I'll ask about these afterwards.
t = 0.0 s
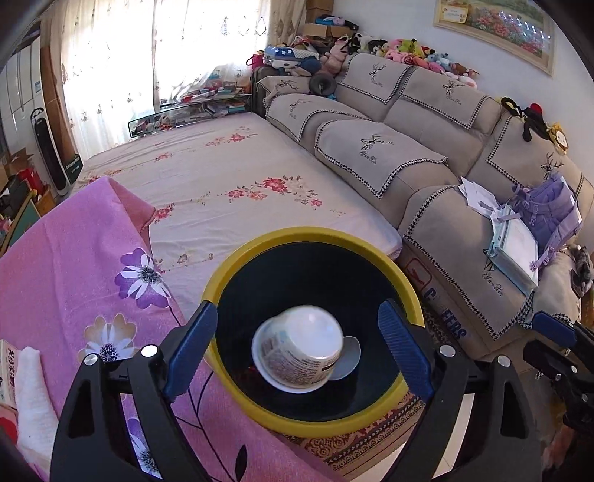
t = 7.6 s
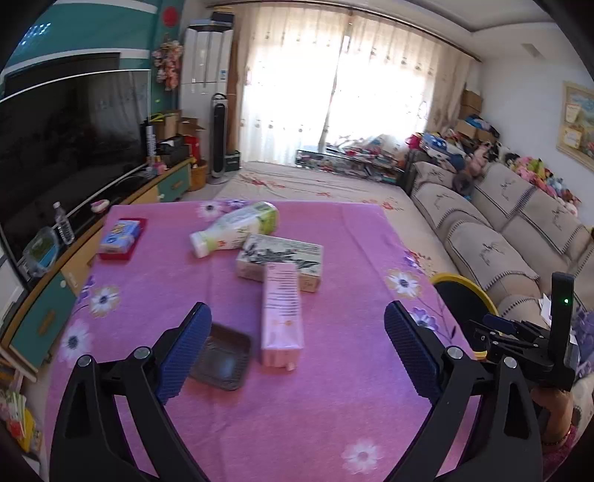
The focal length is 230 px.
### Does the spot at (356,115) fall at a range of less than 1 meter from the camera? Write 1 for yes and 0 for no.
0

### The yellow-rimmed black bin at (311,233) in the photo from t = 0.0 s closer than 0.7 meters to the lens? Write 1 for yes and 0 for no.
1

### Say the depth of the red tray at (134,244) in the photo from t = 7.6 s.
The red tray at (134,244) in the photo from t = 7.6 s sits about 0.339 meters away.

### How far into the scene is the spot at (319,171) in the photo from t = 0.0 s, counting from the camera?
The spot at (319,171) in the photo from t = 0.0 s sits about 1.287 meters away.

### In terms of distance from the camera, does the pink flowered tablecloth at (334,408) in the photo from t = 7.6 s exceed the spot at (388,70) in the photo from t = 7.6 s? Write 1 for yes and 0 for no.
0

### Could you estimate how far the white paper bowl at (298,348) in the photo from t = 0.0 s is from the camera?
Around 0.170 meters.

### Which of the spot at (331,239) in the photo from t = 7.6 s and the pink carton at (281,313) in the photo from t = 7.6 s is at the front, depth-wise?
The closer one is the pink carton at (281,313) in the photo from t = 7.6 s.

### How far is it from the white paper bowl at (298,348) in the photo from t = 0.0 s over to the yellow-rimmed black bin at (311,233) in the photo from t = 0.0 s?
It's about 0.147 meters.

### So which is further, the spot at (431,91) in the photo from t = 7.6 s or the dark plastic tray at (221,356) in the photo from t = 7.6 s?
It's the spot at (431,91) in the photo from t = 7.6 s.

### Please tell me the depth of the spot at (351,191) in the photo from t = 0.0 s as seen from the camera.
About 1.170 meters.

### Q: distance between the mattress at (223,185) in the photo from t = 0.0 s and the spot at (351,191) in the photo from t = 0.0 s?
Best guess: 0.676 meters.

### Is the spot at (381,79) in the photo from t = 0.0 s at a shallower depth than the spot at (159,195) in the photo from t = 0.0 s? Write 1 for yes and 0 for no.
0

